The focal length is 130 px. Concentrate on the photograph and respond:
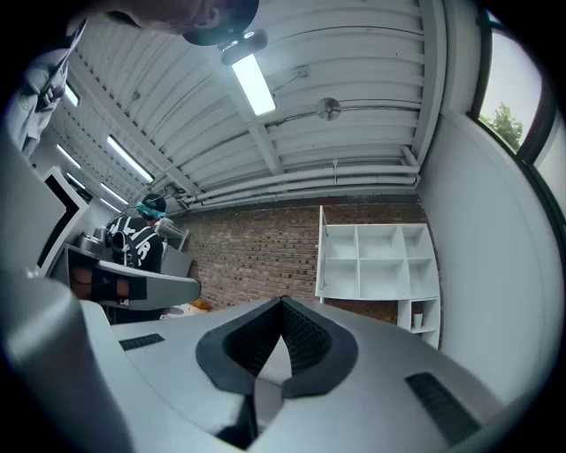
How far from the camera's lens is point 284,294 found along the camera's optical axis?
1391 millimetres

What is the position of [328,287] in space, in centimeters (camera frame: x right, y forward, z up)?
(44.6, 121.4, -56.9)

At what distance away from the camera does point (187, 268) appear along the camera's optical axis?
1.932 metres

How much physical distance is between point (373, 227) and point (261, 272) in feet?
4.416

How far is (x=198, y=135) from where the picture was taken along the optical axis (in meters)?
1.537

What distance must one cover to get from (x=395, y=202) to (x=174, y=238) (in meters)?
4.083

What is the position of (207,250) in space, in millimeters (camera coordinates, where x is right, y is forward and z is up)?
(-1292, 2099, -372)

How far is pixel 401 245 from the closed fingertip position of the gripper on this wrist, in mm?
1355

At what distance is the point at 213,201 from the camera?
228.0cm

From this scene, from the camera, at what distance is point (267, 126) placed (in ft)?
4.648

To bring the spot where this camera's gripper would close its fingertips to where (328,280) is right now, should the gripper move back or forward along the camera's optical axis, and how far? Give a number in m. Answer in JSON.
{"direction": "forward", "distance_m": 1.141}

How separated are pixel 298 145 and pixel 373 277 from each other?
69.97 inches

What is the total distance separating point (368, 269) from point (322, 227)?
28.54 inches

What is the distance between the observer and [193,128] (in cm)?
143.0

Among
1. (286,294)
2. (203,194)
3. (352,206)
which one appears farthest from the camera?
(203,194)

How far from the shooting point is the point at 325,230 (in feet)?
3.598

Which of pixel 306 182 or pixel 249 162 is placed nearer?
pixel 306 182

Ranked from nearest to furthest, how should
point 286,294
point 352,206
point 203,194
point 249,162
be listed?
1. point 286,294
2. point 352,206
3. point 249,162
4. point 203,194

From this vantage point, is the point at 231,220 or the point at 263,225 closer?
the point at 263,225

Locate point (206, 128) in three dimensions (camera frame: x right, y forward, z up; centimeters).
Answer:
(-105.6, 144.5, 138.9)

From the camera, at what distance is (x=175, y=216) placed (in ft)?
10.461

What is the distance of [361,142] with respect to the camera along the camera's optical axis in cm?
137.4

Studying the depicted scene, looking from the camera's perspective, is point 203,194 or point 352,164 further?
point 203,194

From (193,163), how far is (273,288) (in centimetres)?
248.9

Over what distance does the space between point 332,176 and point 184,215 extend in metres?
3.483

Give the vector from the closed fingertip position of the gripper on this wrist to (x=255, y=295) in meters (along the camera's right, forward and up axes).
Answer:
(-0.324, 1.376, -0.744)

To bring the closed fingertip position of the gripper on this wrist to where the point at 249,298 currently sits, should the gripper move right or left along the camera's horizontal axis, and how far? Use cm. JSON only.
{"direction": "left", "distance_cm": 39.2}
